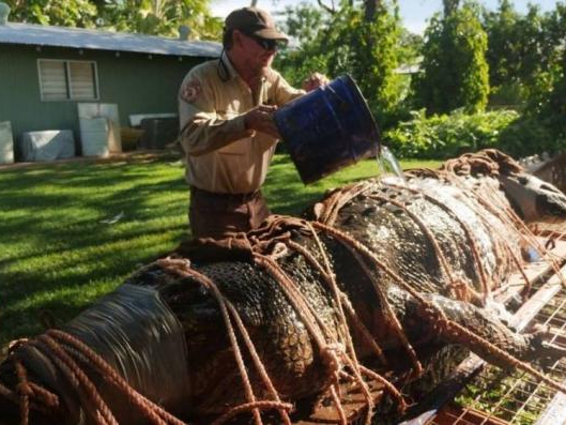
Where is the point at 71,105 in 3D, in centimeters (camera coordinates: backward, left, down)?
(-1422, 508, -256)

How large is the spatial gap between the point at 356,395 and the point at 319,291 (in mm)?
431

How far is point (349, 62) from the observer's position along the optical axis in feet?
45.9

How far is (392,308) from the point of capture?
8.51 ft

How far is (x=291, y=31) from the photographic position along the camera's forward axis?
106 ft

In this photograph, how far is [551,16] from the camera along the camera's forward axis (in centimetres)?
2219

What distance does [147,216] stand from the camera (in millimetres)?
6930

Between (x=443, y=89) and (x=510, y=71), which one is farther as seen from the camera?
(x=510, y=71)

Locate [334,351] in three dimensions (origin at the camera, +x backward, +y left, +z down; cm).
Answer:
(-214, -18, 50)

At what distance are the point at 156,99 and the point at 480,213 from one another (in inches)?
536

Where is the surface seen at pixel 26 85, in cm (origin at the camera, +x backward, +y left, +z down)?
(-1345, 582, -289)

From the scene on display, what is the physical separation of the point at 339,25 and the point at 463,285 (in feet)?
46.5

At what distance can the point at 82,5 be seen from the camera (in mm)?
22622

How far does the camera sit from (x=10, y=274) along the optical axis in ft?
16.2

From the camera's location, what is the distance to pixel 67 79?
14.3 metres

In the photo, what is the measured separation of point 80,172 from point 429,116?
8.75 m

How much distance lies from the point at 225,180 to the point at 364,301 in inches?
50.9

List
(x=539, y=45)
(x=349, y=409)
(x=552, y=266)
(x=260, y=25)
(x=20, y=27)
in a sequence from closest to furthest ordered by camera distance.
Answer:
(x=349, y=409), (x=260, y=25), (x=552, y=266), (x=20, y=27), (x=539, y=45)

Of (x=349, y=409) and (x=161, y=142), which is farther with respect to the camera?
(x=161, y=142)

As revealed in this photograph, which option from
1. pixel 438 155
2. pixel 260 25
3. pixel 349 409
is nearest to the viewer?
pixel 349 409

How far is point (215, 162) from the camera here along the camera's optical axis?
3.44m

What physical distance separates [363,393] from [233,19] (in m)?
1.96

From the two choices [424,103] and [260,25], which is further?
[424,103]
